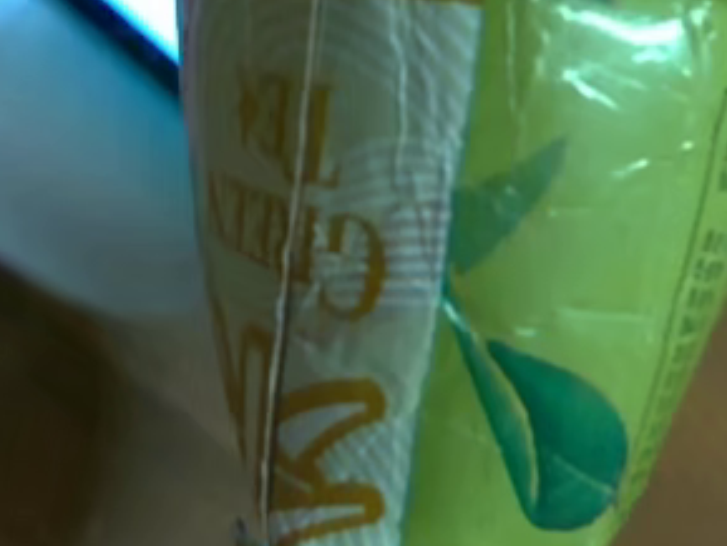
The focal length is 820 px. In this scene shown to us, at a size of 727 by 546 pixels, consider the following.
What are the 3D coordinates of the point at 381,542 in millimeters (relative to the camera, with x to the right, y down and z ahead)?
(2, 21, 67)

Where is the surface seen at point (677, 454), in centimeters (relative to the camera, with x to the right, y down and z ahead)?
(13.2, 7.5, 33.7)

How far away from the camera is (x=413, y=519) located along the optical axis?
2.61 inches

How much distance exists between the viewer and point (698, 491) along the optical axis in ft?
1.14

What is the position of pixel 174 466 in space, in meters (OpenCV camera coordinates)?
(-0.044, 0.046, 0.202)

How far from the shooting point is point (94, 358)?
0.630 ft

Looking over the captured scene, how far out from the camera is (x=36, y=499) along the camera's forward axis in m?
0.18

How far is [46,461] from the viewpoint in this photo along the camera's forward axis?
7.25 inches

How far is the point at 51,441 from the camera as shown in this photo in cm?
18.5

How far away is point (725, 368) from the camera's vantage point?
12.78 inches

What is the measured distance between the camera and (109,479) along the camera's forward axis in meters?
0.19

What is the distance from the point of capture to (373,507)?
66 millimetres
